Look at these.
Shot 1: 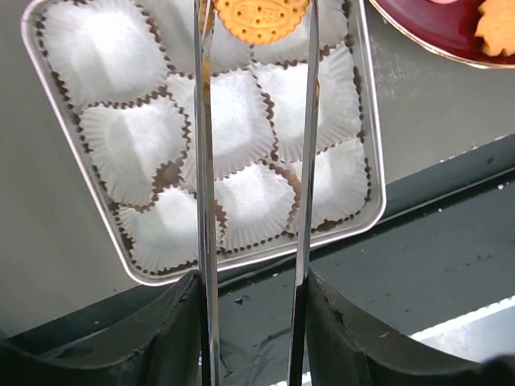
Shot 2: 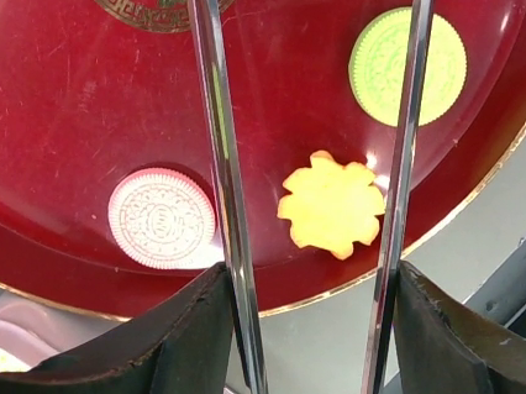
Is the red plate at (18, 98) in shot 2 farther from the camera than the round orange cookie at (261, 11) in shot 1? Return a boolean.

True

